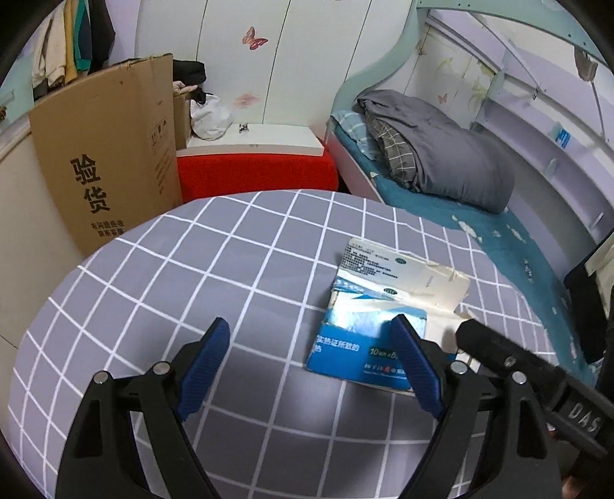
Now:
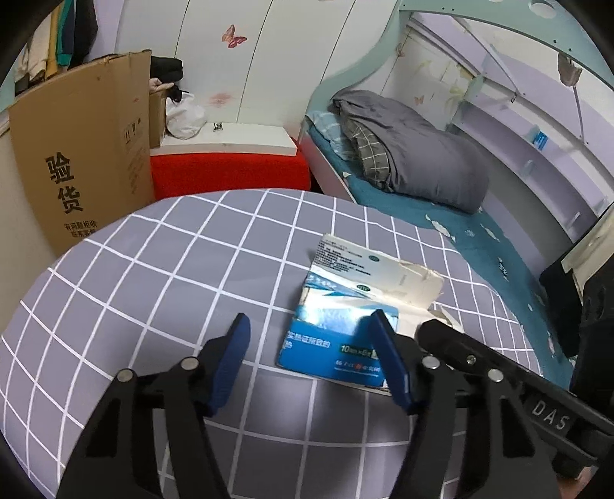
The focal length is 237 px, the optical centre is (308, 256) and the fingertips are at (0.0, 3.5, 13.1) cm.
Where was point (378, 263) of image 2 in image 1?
[405, 265]
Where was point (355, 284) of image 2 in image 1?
[382, 288]
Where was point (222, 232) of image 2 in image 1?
[255, 232]
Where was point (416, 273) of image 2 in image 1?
[443, 274]
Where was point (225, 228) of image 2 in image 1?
[257, 228]
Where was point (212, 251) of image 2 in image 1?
[245, 251]
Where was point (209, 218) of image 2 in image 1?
[242, 219]
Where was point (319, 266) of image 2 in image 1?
[346, 271]
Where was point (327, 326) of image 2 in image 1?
[356, 329]
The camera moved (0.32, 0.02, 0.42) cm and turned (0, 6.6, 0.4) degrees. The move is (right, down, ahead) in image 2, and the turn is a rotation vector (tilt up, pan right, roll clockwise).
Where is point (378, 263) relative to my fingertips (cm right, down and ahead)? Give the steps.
Same point in image 1: (405, 265)
Lens distortion: small
Without the rotation = (405, 265) rotated by (0, -6.6, -0.4) degrees = (374, 264)
Disparity in x = 374 - 378 = -4 px, too small to triangulate
Depth by eye ≈ 14.5 cm
Right of the camera = (x - centre x) · depth / focal length = (378 - 308) · 14.5 / 237 = 4.3 cm
Down from the camera = (y - centre y) · depth / focal length = (263 - 256) · 14.5 / 237 = 0.4 cm
Offset = (right, down, depth) - fingertips = (4.3, 0.4, 14.5) - (0.0, 3.5, 13.1) = (4.3, -3.1, 1.4) cm
Would the fingertips close on that exact spot? no
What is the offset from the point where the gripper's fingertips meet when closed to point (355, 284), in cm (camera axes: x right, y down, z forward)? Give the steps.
Same point in image 1: (382, 288)
Lens distortion: small
Without the rotation = (382, 288) rotated by (0, -6.6, -0.4) degrees = (353, 287)
Disparity in y = 287 - 284 = 3 px, too small to triangulate
Depth by eye ≈ 15.0 cm
Right of the camera = (x - centre x) · depth / focal length = (355 - 308) · 15.0 / 237 = 3.0 cm
Down from the camera = (y - centre y) · depth / focal length = (284 - 256) · 15.0 / 237 = 1.8 cm
Offset = (right, down, depth) - fingertips = (3.0, 1.8, 15.0) - (0.0, 3.5, 13.1) = (3.0, -1.7, 1.9) cm
Would the fingertips close on that exact spot? no
